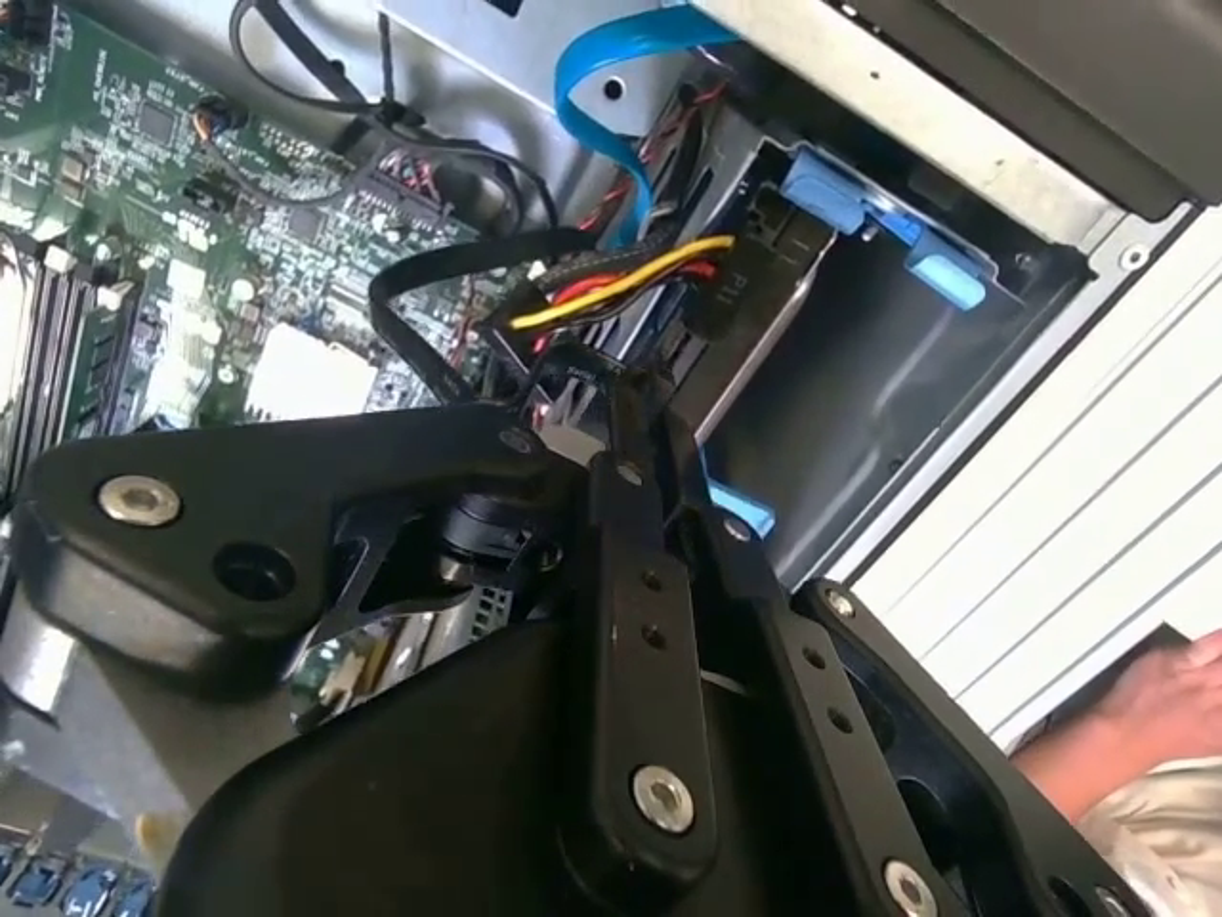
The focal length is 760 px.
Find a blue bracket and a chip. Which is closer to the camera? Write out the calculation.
Blue bracket: pixel (833, 195), depth ≈ 14.4 cm
Chip: pixel (155, 123), depth ≈ 27.2 cm
Comparison: 14.4 < 27.2
Closer: blue bracket
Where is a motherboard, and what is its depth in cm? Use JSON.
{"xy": [172, 300], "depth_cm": 30.5}
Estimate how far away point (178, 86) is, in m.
0.27
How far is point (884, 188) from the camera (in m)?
0.15
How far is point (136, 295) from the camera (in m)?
0.30
